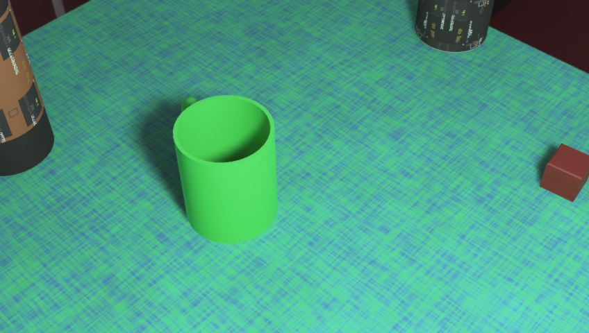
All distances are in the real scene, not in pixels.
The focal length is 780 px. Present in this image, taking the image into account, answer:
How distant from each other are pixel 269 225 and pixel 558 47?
1810mm

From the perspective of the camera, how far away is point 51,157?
0.697 meters

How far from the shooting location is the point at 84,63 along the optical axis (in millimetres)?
787

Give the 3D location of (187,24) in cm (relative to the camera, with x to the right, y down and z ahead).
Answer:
(-11.4, -15.2, 83.0)

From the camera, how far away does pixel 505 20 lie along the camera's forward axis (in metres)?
2.319

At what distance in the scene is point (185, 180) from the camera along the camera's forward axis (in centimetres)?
59.6

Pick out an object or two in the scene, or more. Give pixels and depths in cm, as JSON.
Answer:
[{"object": "mug", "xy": [231, 186], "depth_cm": 57.9}, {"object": "block", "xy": [566, 173], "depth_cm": 63.8}]

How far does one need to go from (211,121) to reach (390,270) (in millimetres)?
185

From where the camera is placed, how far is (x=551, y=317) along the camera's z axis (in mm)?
578

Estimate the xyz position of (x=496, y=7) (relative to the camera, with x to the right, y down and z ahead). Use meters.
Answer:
(0.599, -0.472, 2.312)

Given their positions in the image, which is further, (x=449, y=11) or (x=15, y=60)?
(x=449, y=11)

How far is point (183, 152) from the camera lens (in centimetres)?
57.1

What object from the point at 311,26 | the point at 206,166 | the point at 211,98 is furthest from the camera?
the point at 311,26

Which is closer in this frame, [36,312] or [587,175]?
[36,312]

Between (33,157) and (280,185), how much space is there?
0.218 m

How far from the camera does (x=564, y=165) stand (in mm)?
643

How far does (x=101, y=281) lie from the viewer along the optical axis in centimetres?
60.5

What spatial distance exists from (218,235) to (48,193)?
16.0cm
